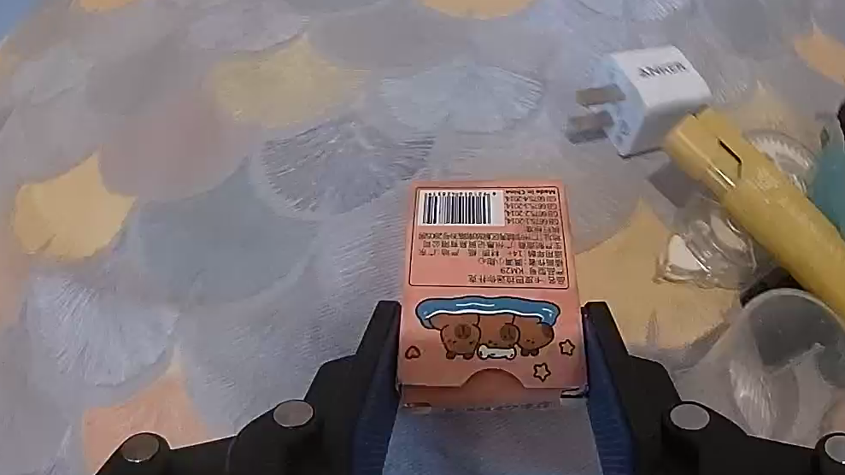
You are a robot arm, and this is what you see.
The white plug appears at a camera distance of 5.9 inches.
The pink box is roughly 1.5 inches across.
The camera is separated from the table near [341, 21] by 7.8 inches.
The depth of the yellow tube is 5.1 inches.
